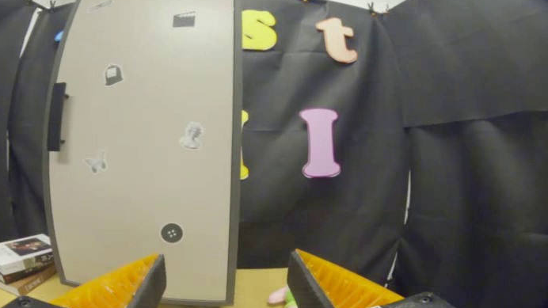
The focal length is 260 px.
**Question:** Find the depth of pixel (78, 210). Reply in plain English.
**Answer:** Pixel (78, 210) lies at roughly 15.3 in from the camera.

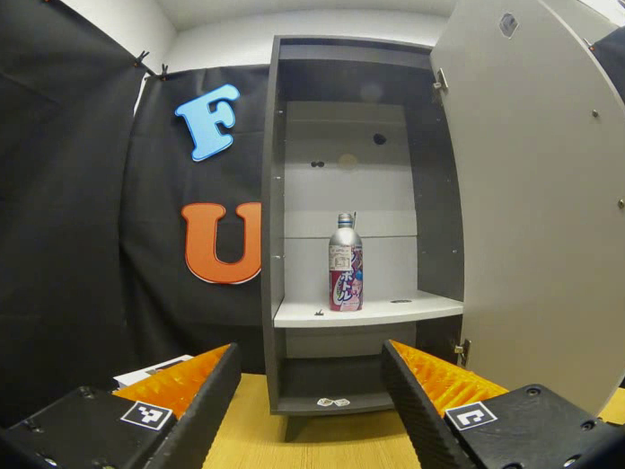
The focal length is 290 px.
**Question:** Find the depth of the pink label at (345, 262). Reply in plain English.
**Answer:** The pink label at (345, 262) lies at roughly 19.1 in from the camera.

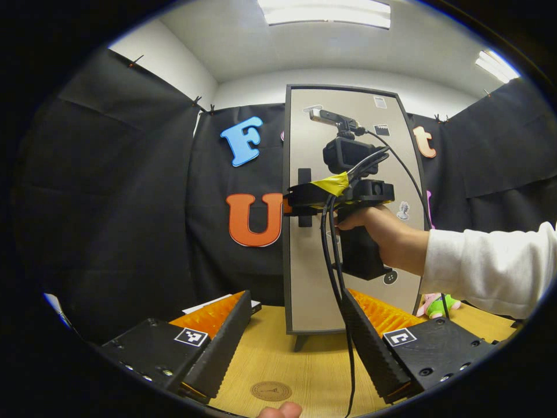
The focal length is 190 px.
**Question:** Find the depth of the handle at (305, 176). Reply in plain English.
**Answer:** The handle at (305, 176) lies at roughly 16.6 in from the camera.

